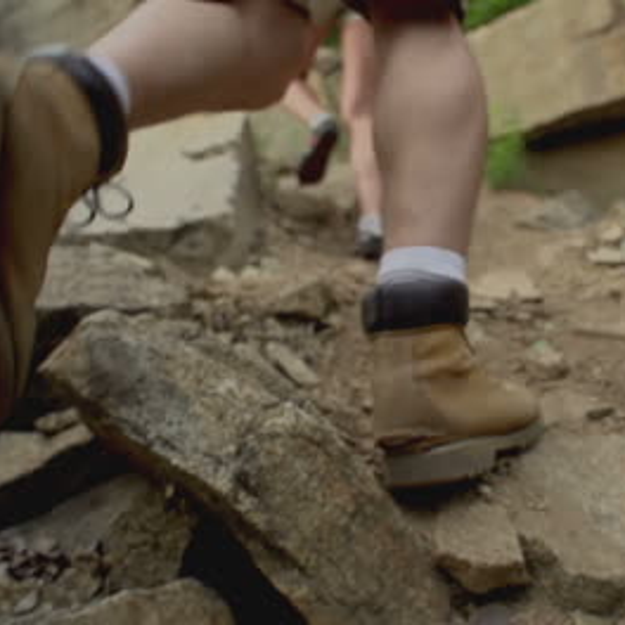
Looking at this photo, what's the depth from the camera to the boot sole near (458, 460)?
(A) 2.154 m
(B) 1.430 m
A

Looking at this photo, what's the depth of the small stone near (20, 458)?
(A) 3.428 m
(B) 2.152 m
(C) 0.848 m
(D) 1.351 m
B

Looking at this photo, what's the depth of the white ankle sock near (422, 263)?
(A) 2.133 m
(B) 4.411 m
A

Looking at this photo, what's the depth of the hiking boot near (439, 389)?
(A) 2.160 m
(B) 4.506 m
A

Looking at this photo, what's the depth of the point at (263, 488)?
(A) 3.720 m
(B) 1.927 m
B

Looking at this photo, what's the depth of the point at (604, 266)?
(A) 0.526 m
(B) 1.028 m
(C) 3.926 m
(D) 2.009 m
C

